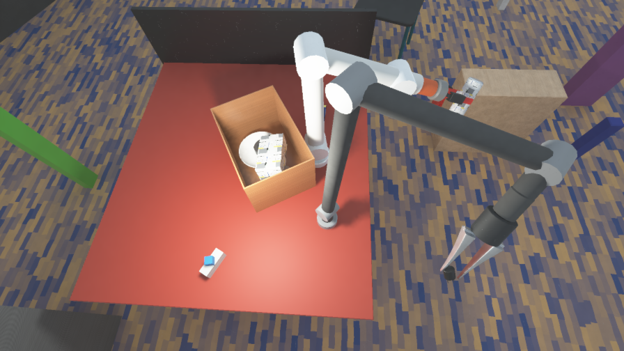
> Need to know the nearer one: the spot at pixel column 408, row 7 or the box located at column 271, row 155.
the box located at column 271, row 155
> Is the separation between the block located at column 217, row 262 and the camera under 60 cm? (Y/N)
N
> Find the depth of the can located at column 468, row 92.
about 104.1 cm
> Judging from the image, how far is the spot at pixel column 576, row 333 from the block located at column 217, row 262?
about 187.3 cm
